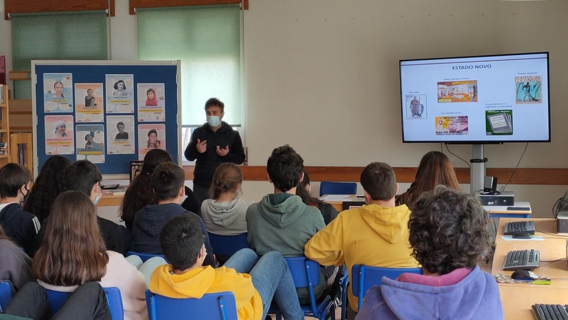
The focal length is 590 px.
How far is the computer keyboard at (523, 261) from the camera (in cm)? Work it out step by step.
Opposite edges: (504, 260), (539, 259)
True size ≈ 15.4 cm
Size in pixels = √((539 − 504)² + (260 − 259)²) = 35 px
Depth = focal length × true size / size in pixels = 590 × 15.4 / 35 = 259.6 cm
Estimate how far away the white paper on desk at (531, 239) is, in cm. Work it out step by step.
Opposite edges: (501, 238), (544, 238)
True size ≈ 23.0 cm
Size in pixels = 544 − 501 = 43 px
Depth = focal length × true size / size in pixels = 590 × 23.0 / 43 = 315.6 cm
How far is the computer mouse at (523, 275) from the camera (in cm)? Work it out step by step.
Opposite edges: (511, 275), (538, 276)
True size ≈ 11.0 cm
Size in pixels = √((538 − 511)² + (276 − 275)²) = 27 px
Depth = focal length × true size / size in pixels = 590 × 11.0 / 27 = 240.4 cm
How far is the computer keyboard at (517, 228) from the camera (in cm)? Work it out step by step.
Opposite edges: (504, 228), (534, 227)
True size ≈ 17.5 cm
Size in pixels = √((534 − 504)² + (228 − 227)²) = 30 px
Depth = focal length × true size / size in pixels = 590 × 17.5 / 30 = 344.2 cm
